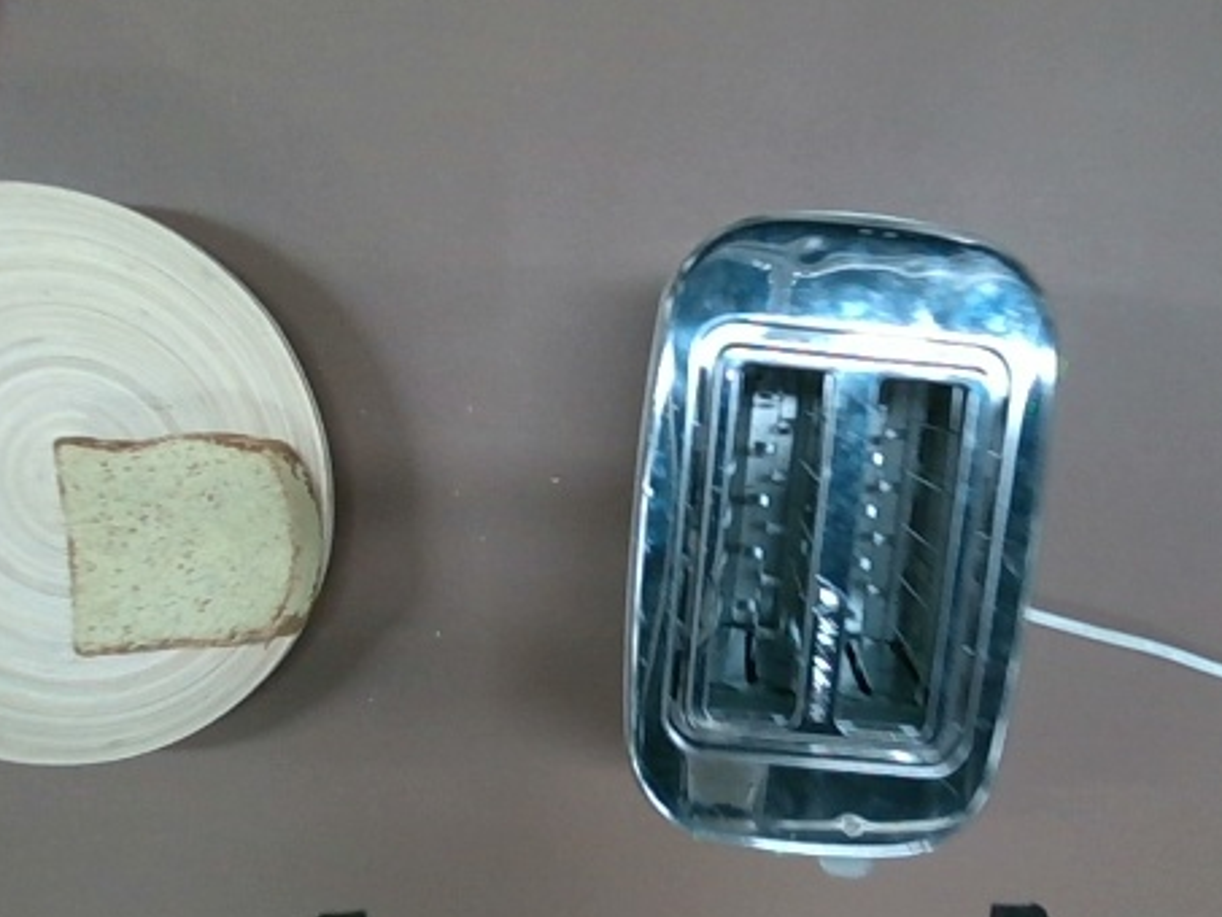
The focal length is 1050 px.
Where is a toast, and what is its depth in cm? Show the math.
Position in the image: (187, 543)
Opposite edges: (185, 435), (200, 648)
Size in the image = sqrt((200 - 185)^2 + (648 - 435)^2) = 214 px
Real size: about 11.1 cm
Depth = focal length * real size / size in the image = 1050 * 11.1 / 214 = 54.5 cm
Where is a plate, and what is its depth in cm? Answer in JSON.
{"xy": [14, 324], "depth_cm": 54.3}
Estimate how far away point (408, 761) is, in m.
0.601
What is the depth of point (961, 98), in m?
0.543
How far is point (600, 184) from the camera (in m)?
0.550
